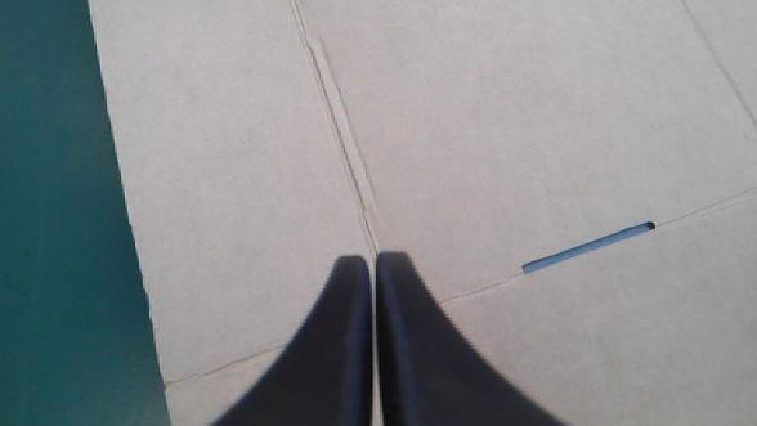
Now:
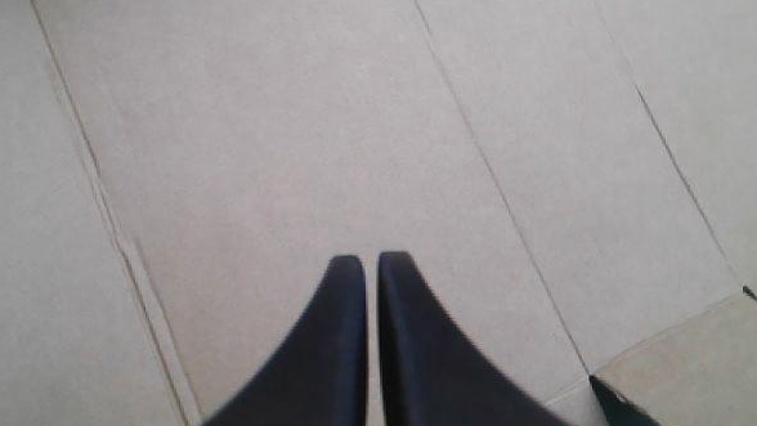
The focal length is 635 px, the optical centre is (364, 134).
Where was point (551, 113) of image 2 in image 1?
out of view
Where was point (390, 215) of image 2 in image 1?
[548, 14]
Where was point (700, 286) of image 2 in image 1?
out of view
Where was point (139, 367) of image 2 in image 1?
[312, 132]
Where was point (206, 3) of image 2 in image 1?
out of view
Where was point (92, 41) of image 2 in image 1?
out of view
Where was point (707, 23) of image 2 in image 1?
out of view
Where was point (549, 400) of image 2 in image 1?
[735, 198]
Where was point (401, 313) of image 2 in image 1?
on the gripper
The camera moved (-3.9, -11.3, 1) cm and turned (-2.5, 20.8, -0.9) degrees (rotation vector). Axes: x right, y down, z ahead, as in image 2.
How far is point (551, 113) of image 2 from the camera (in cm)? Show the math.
Same point in image 1: out of view, so can't triangulate
Depth by eye ≈ 35.6 cm
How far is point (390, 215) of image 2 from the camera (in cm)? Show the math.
Same point in image 1: (548, 14)
Lens distortion: small
With the camera's turn undone = (548, 14) rotated by (2.5, -20.8, 0.9) degrees = (315, -9)
Shift in y = -9 − 215 = -224 px
Pixels from centre = -9 − 134 = -143 px
Depth = (focal length × move down − pixels from centre × move ahead) / shift = (635 × (-11.3) − (-143) × 1) / (-224) = (-7175.5 − (-143)) / (-224) = -7032.5 / (-224) = 31.4 cm
